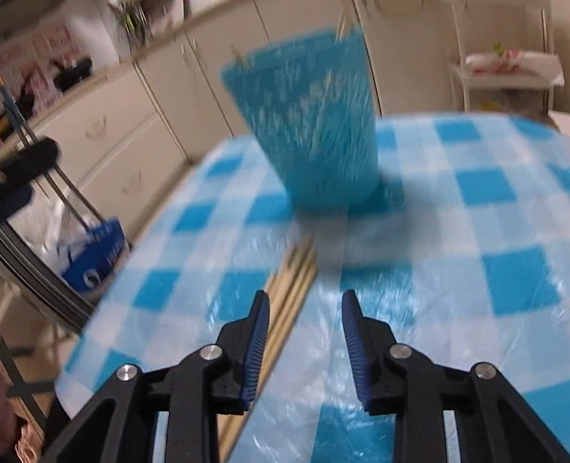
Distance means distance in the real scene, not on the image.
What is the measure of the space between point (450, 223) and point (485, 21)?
101.0cm

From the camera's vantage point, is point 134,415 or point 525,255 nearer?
point 134,415

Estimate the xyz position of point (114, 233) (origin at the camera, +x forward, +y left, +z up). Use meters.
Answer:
(0.690, 0.478, -0.005)

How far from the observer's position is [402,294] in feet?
0.621

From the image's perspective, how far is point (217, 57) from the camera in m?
1.075

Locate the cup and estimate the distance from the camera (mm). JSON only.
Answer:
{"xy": [318, 130], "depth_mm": 209}

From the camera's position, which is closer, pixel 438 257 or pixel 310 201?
pixel 438 257

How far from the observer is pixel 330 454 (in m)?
0.126

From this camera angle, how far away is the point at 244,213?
0.328 metres

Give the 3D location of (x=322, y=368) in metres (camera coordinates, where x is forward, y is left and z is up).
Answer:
(0.172, -0.024, -0.091)

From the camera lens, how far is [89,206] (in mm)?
807

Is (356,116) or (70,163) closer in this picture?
(356,116)

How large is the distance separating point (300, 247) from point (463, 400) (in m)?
0.206

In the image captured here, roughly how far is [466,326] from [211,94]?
1392 millimetres

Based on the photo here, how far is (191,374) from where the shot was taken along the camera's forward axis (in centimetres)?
6.7

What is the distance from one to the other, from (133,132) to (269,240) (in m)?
1.323

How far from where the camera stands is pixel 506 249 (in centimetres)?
17.2

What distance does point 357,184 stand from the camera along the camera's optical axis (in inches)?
10.09
